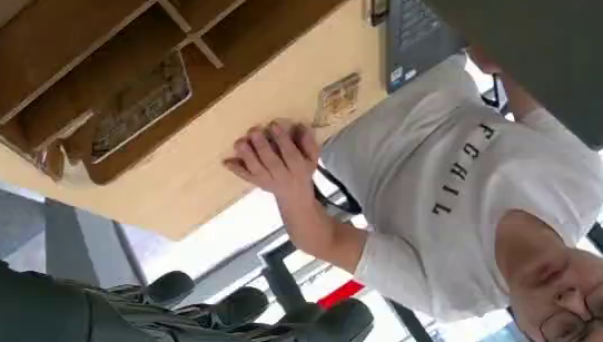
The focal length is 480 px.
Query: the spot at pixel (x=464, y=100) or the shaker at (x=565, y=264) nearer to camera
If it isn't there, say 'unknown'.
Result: unknown
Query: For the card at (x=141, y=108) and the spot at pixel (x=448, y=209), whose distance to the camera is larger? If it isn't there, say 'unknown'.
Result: The spot at pixel (x=448, y=209), I'd say.
